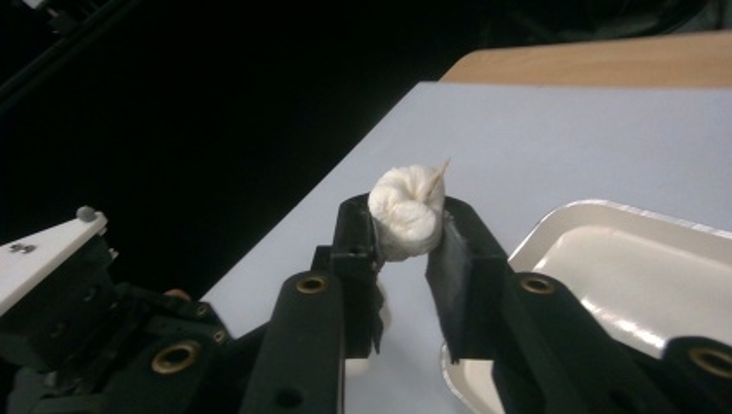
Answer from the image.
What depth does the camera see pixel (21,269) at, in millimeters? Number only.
142

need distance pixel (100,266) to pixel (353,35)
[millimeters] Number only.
894

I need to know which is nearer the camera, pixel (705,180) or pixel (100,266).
pixel (100,266)

